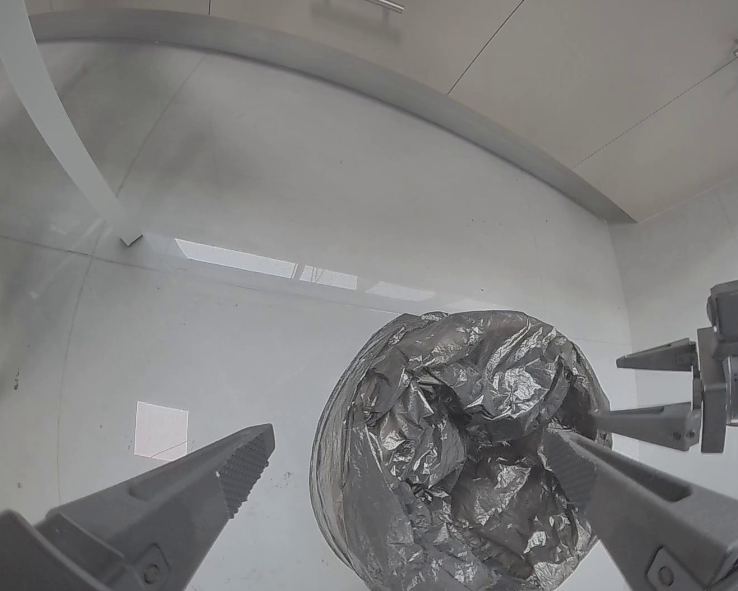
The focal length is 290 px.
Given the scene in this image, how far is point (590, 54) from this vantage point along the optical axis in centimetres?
31.6

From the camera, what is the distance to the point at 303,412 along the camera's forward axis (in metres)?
0.355

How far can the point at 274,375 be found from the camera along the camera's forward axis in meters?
0.356

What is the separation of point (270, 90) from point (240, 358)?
48.2 cm

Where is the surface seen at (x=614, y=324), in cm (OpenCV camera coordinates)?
(72.6, 9.0, 68.1)

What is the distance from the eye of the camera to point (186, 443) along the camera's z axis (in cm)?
29.7

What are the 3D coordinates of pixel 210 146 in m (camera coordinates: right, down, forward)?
(-0.258, -0.233, 0.405)

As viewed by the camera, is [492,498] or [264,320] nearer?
[492,498]

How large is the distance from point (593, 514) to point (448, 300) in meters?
0.434

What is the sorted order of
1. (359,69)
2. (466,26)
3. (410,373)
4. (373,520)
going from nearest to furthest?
(373,520), (410,373), (466,26), (359,69)

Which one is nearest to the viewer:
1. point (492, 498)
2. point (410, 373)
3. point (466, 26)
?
point (410, 373)

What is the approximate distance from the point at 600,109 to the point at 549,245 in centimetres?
34.2

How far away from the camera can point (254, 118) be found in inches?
17.55

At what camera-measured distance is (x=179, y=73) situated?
41.5 cm

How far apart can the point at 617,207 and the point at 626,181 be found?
0.212 meters

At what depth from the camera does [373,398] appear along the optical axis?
5.66 inches

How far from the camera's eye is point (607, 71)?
1.091ft

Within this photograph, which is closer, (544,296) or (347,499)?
(347,499)

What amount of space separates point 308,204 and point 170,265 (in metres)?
0.216

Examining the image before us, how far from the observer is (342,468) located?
13.7 cm

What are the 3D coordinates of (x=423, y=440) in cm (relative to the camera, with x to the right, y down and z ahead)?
(3.0, 8.5, 15.8)

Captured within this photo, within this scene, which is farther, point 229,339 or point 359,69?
point 359,69

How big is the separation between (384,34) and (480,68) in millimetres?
180
